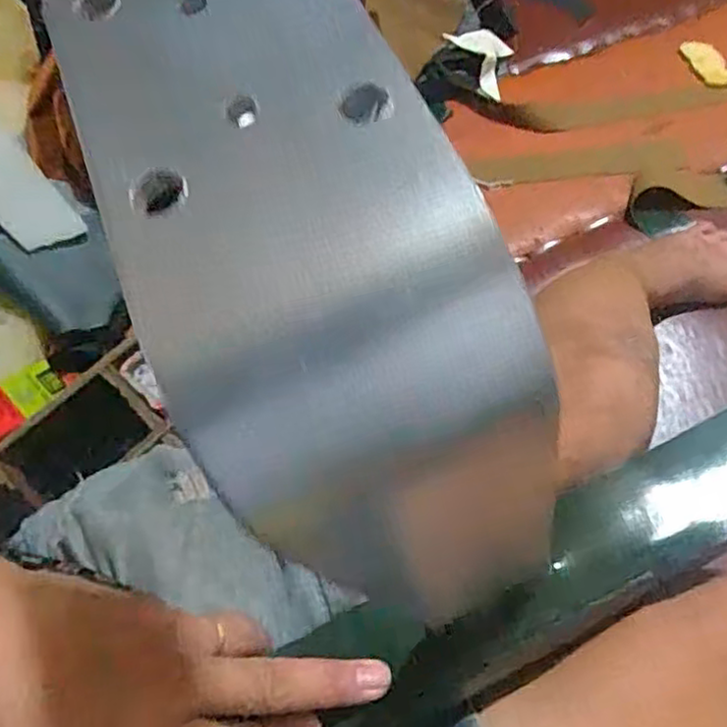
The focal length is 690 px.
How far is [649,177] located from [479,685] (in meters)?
0.719

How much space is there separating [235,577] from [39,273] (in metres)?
0.592

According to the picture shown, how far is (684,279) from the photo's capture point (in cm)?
75.1

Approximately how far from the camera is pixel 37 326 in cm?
86.3

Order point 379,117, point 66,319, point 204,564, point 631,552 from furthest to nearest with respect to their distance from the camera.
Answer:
point 66,319
point 204,564
point 631,552
point 379,117

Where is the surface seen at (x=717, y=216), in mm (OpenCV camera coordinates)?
(440, -183, 793)

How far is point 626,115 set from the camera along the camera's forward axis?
2.915 feet

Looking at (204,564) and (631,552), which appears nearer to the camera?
(631,552)

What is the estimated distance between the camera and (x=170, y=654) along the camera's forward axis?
0.936ft

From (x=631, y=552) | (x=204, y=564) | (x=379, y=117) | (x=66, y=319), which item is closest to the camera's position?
(x=379, y=117)

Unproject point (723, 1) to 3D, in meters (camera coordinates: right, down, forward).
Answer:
(0.544, -0.546, 0.950)

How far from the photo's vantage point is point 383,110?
12.3cm

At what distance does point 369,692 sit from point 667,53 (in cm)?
95.6

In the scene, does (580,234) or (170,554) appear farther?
(580,234)

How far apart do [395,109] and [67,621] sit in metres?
0.241

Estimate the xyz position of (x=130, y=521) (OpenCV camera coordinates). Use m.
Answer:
(-0.129, 0.088, 0.418)

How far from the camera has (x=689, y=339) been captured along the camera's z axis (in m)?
0.755

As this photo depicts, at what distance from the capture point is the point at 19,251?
84.2cm

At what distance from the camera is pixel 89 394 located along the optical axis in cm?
77.0

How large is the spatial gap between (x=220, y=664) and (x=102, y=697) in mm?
46

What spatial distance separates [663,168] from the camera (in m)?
0.849

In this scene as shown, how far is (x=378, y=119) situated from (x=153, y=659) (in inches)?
9.29
